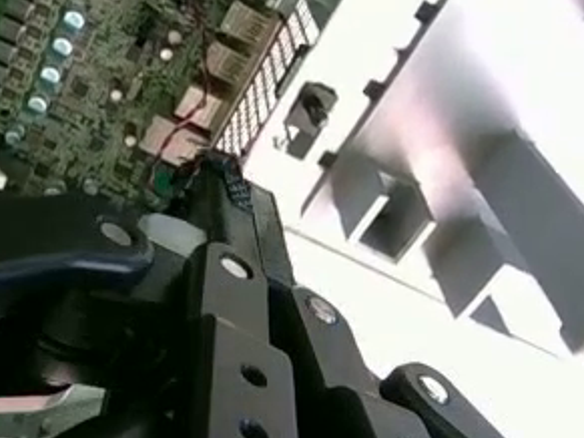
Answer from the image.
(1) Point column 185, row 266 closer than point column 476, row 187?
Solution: Yes.
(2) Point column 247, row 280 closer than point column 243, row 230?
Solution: Yes.
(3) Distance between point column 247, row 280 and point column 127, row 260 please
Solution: 2.1 centimeters.
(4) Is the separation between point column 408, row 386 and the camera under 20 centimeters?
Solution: Yes.
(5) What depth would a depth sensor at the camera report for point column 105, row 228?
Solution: 11.4 centimeters.
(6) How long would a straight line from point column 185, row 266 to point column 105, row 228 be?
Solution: 1.6 centimeters.
